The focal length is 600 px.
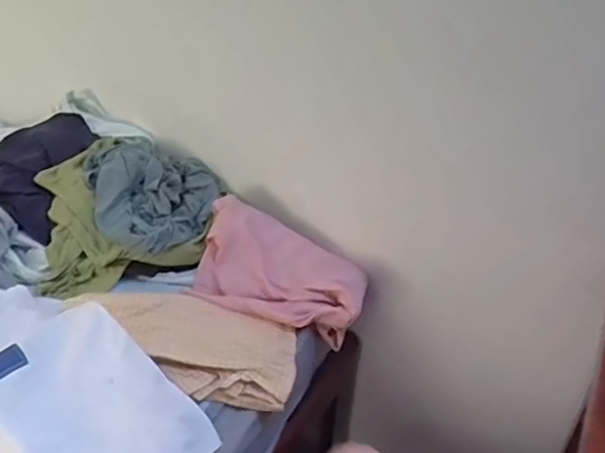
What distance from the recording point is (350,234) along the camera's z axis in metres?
0.998

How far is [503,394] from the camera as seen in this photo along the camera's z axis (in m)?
1.083

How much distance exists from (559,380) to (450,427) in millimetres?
285

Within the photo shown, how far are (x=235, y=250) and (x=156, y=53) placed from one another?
63.5 cm

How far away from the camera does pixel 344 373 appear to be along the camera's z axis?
42.69 inches

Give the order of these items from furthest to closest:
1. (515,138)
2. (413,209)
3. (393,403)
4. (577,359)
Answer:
(393,403), (577,359), (413,209), (515,138)

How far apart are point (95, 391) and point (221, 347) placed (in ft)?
0.630

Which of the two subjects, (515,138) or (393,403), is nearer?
(515,138)

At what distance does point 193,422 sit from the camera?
65.4 centimetres

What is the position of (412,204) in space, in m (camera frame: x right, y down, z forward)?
(0.151, -0.030, 0.819)

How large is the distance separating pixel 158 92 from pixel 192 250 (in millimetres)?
567

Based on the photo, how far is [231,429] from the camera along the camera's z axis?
74.0cm

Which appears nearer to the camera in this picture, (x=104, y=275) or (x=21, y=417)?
(x=21, y=417)

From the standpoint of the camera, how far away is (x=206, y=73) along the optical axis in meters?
1.238

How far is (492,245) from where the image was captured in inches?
31.78

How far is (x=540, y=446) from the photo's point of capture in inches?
44.25

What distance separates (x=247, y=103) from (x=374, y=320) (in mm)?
480

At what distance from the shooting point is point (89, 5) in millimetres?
1375

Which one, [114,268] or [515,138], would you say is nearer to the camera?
[515,138]

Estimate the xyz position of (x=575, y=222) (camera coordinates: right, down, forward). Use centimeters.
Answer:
(31.2, -0.5, 68.2)

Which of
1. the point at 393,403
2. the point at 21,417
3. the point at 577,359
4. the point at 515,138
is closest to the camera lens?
the point at 515,138

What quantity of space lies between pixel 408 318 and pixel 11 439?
2.266 feet

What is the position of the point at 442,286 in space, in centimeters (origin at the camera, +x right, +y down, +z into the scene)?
(22.7, 9.7, 96.7)
